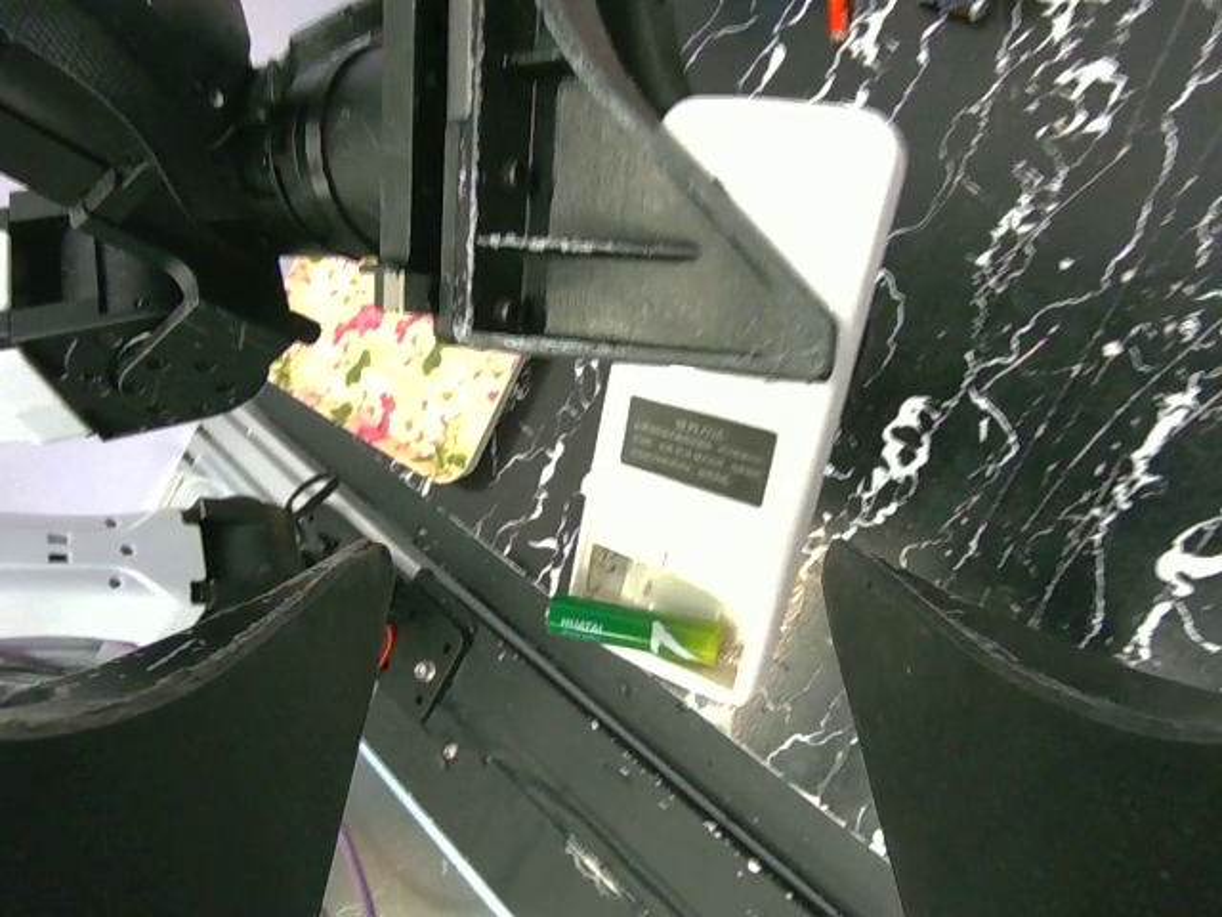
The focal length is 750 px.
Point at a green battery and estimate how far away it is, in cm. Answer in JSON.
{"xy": [676, 639], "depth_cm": 17.7}
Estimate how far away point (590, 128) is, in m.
0.161
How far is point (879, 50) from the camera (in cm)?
43.7
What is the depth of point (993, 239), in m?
0.380
